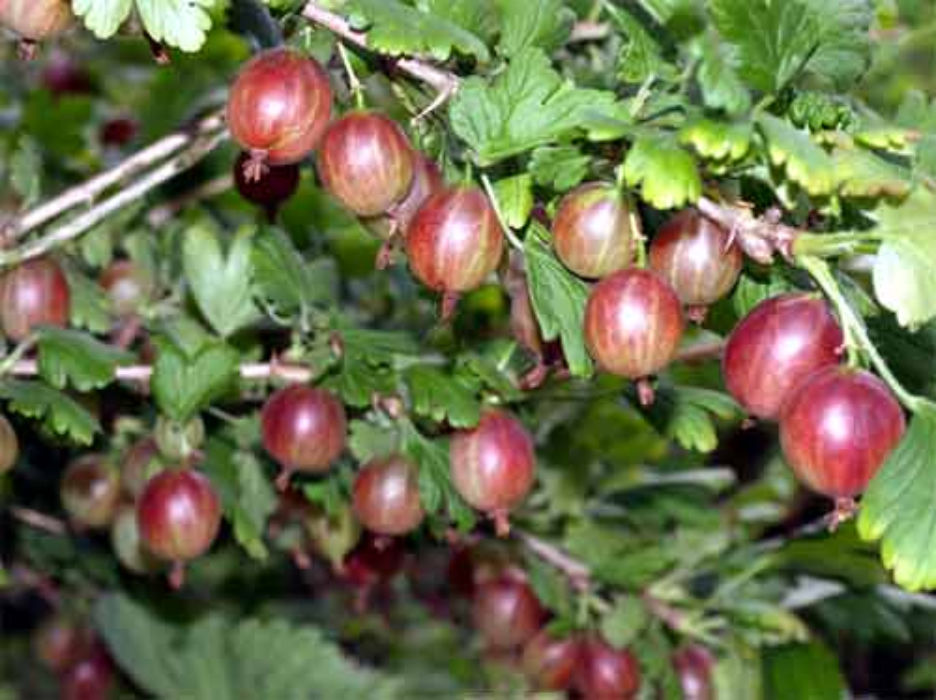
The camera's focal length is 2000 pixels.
**Question:** How far from the camera would you say the spot at pixel 710,538 is?
**Answer:** about 49.4 cm

**Question:** Depth of the green leaf near 521,109 from the viewer?
**Answer:** about 31.1 cm

**Question:** How far into the scene is the thin twig near 111,176, counting from the camera?
**Answer:** about 40.0 cm

**Question:** Work out whether the spot at pixel 592,534 or the gooseberry near 277,109 is the more distant one.
**Answer:** the spot at pixel 592,534

**Question:** What's the range from the camera to the red gooseberry near 839,431?
**Answer:** about 28.9 cm

**Question:** Camera distance of the spot at pixel 395,15?
**Answer:** about 31.0 cm

